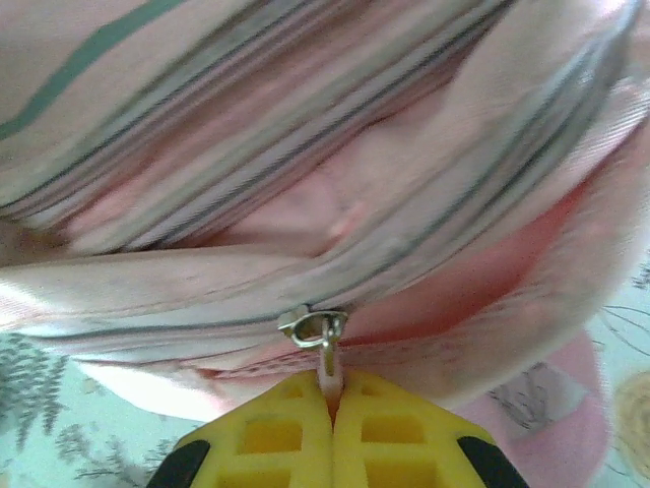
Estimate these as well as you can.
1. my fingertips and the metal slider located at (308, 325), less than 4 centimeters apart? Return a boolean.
True
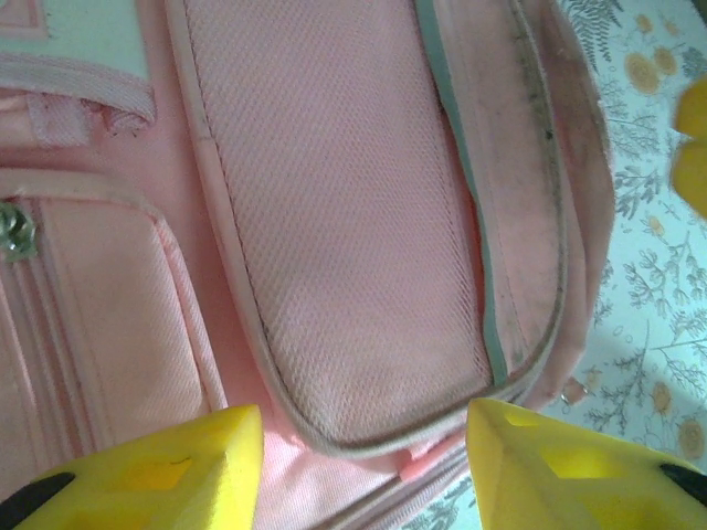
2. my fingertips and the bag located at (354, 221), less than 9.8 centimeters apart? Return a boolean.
True
